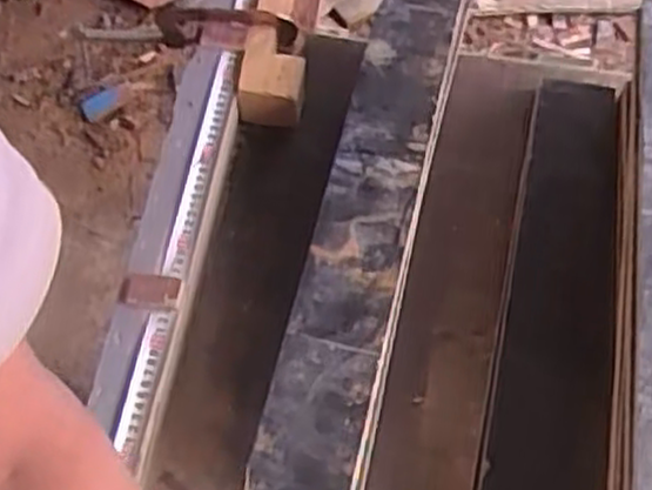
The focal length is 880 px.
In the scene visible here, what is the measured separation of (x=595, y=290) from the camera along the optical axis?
851 millimetres

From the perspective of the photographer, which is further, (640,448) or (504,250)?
(504,250)

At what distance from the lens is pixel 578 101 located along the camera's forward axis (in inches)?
37.42

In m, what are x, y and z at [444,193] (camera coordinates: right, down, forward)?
(0.123, -0.054, 0.915)

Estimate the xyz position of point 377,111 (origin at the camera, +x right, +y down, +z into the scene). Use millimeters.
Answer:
(48, -124, 823)

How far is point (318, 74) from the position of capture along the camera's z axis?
0.956 m

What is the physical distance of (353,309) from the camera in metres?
0.729

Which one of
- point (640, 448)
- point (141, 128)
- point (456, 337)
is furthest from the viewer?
point (141, 128)

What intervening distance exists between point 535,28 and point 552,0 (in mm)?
79

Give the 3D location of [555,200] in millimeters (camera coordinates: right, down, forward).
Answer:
(236, -46, 904)

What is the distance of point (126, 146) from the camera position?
5.687ft

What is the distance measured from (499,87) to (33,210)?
71.2 centimetres

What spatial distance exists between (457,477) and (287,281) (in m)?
0.237

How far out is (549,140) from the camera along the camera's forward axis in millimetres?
936

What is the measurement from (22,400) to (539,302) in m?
0.587

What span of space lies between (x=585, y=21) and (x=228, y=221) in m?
1.234

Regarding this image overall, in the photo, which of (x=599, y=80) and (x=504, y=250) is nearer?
(x=504, y=250)

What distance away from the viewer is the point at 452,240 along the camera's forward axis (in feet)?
2.928

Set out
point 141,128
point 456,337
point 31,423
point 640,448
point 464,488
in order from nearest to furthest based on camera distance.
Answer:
point 31,423 → point 640,448 → point 464,488 → point 456,337 → point 141,128

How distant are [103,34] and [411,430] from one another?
1309 mm

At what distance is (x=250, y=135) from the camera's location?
0.931 m

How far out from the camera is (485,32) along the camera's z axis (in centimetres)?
184.5

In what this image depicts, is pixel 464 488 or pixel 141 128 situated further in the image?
pixel 141 128
